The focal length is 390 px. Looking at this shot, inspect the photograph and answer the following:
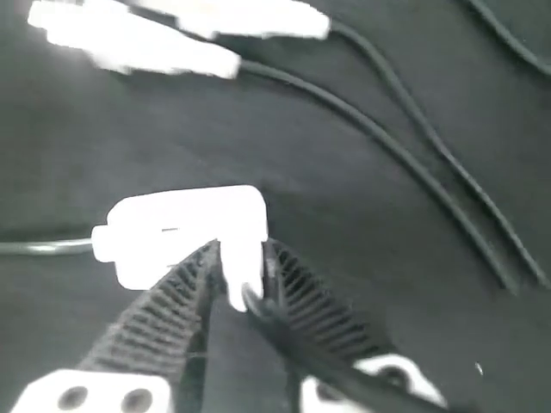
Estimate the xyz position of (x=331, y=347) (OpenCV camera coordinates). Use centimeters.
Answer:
(1.3, 3.2, 8.6)

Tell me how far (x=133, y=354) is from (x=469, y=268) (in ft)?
0.381

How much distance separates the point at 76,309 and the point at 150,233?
0.045 metres

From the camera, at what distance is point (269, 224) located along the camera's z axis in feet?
0.459

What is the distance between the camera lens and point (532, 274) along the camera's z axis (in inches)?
5.59

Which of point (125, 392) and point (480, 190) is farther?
point (480, 190)

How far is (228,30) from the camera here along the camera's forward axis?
118 mm

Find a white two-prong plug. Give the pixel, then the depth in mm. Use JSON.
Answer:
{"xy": [185, 229], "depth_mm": 136}

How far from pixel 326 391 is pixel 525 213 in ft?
0.343

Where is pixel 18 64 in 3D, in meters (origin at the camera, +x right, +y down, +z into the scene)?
(-0.084, -0.046, 0.131)

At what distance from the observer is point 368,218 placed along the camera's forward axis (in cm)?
13.9

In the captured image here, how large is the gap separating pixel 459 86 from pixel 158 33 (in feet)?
0.317

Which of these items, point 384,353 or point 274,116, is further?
point 274,116

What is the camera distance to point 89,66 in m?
0.130

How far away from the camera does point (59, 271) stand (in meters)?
0.146

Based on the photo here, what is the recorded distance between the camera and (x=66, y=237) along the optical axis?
0.470 feet

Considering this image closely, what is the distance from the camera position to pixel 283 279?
0.113m

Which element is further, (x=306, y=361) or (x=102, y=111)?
(x=102, y=111)
